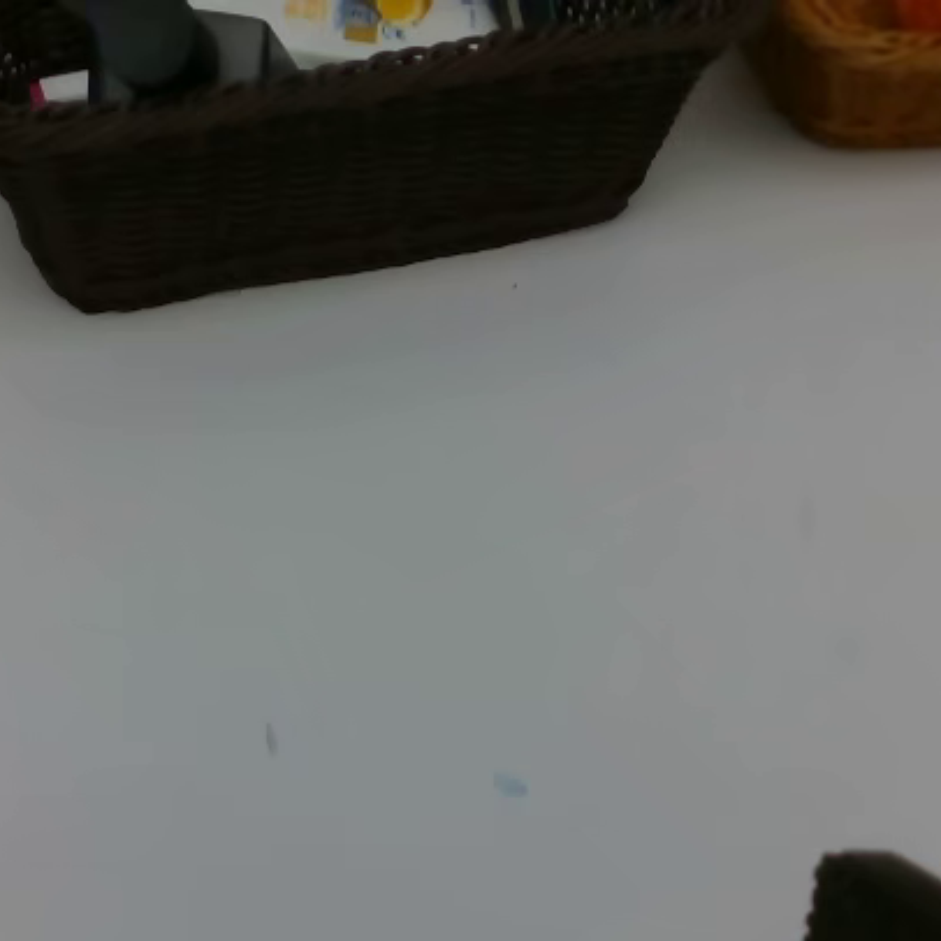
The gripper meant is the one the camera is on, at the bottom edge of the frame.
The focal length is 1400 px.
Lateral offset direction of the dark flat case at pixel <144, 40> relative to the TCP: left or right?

left

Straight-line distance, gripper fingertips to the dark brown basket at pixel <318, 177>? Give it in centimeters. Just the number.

40.3

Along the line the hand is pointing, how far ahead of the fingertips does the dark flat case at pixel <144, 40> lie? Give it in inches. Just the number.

15.6

